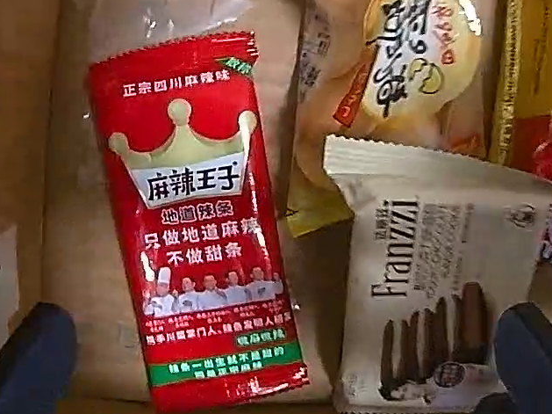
<question>To keep a napkin apart from the red spicy-strip packet at (174, 108), which side of the photo, right or left, should it be placed on?
A) left
B) right</question>
<answer>B</answer>
<question>If the image is split into two equal columns numbered 0 and 1 from the right, which holds the red spicy-strip packet at (174, 108), column 0 or column 1?
A) column 0
B) column 1</question>
<answer>B</answer>
